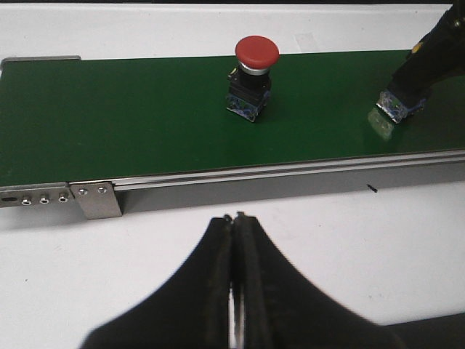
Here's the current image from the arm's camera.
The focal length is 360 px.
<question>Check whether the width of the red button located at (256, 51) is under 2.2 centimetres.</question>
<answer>No</answer>
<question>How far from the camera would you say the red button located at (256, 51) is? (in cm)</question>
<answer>Approximately 29.4 centimetres</answer>
